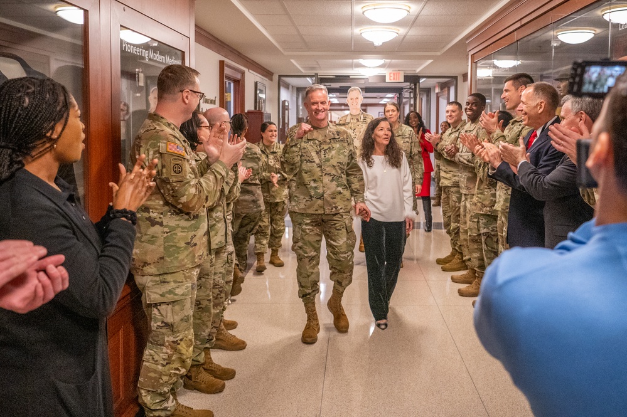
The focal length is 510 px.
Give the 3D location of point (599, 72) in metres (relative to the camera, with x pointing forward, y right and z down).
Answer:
(0.93, 0.52, -0.25)

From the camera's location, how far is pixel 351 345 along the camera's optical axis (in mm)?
3439

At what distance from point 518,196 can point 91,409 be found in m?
2.65

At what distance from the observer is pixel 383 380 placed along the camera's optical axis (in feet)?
9.63

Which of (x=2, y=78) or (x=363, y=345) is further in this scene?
(x=363, y=345)

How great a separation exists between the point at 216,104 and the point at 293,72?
17.6 feet

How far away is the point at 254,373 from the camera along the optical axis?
3033 mm

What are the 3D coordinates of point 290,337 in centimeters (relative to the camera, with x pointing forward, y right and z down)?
(359, -16, 91)

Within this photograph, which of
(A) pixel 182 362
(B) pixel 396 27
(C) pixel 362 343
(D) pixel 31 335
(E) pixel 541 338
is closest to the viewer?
(E) pixel 541 338

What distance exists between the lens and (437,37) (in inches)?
309

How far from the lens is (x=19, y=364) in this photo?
124 centimetres

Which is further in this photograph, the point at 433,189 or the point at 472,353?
the point at 433,189

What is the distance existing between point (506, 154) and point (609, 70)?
2.00 m

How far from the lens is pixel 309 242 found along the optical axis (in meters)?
3.60

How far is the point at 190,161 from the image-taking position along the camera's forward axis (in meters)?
2.38

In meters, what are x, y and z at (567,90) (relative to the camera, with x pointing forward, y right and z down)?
(1.00, 0.50, -0.23)

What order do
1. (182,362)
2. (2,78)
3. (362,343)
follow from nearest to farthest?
(2,78), (182,362), (362,343)

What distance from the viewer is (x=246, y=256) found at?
4.68 metres

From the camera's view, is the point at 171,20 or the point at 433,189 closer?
the point at 171,20

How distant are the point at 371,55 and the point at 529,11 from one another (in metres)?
4.93

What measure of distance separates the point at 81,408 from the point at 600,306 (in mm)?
1252

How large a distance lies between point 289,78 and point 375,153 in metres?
10.6

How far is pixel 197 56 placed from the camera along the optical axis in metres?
6.83
